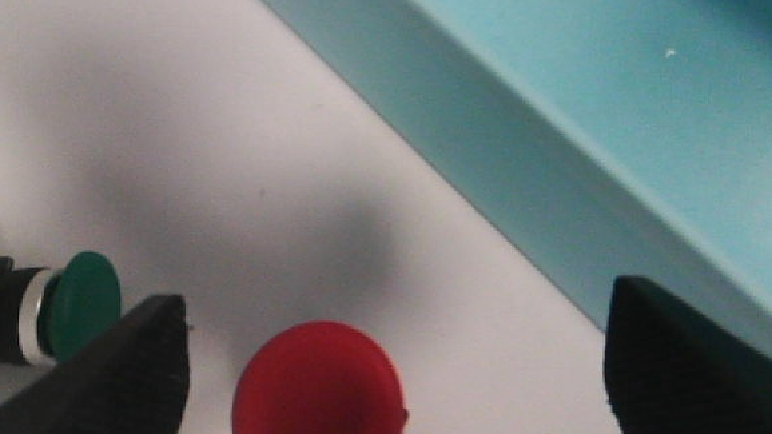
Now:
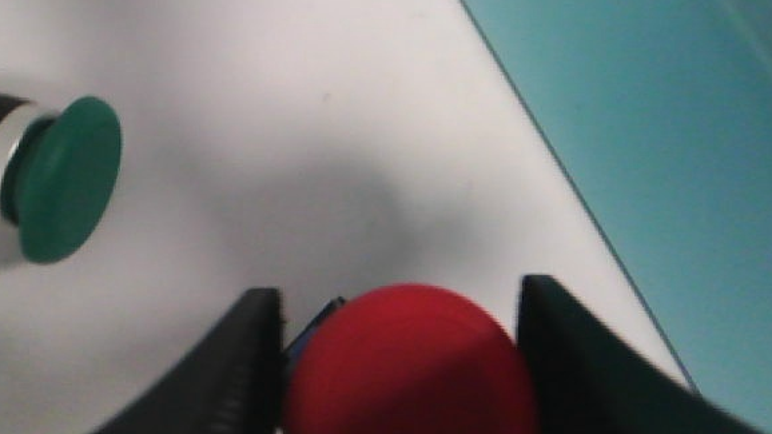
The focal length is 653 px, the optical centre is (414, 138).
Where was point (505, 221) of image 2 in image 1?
[422, 242]
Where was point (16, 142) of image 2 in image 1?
[39, 300]
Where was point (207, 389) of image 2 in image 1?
on the gripper
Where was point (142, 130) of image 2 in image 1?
[131, 260]
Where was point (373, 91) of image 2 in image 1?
[296, 175]
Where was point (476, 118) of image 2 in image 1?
[381, 170]
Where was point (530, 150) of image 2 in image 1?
[430, 181]
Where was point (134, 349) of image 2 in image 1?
hidden
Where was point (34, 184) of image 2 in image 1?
[58, 326]
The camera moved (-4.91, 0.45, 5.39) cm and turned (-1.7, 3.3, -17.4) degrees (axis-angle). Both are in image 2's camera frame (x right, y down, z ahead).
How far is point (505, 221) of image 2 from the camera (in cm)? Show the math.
Same point in image 1: (422, 242)
Lens distortion: small
Without the rotation = (422, 242) rotated by (1.7, -3.3, 17.4) degrees = (356, 215)
Parallax in x = 356 - 505 = -149 px
Pixels from centre = 356 - 414 = -58 px
Depth = (focal length × move right - pixels from centre × move ahead) / parallax = (653 × (-4.91) - (-58) × 5.39) / (-149) = (-3206.23 - (-312.62)) / (-149) = -2893.61 / (-149) = 19.4 cm
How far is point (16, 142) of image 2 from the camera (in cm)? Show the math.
Same point in image 1: (39, 300)
Lens distortion: small
Without the rotation = (39, 300) rotated by (1.7, -3.3, 17.4) degrees = (-40, 157)
Parallax in x = -40 - 16 = -56 px
Pixels from centre = -40 - 414 = -454 px
Depth = (focal length × move right - pixels from centre × move ahead) / parallax = (653 × (-4.91) - (-454) × 5.39) / (-56) = (-3206.23 - (-2447.06)) / (-56) = -759.17 / (-56) = 13.6 cm
